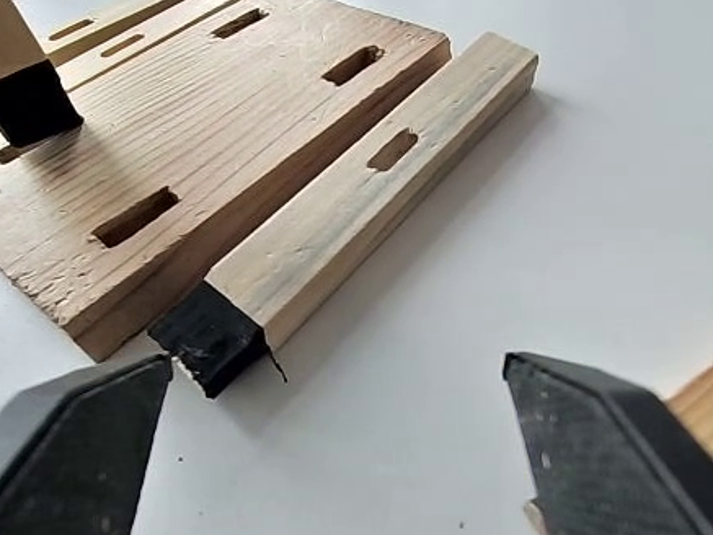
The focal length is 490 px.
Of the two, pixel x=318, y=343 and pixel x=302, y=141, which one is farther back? pixel x=302, y=141
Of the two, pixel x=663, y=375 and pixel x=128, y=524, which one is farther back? pixel x=663, y=375
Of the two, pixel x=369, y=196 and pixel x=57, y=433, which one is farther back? pixel x=369, y=196
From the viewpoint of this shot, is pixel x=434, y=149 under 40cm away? Yes.
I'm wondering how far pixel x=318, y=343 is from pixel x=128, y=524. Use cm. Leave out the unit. 10.1
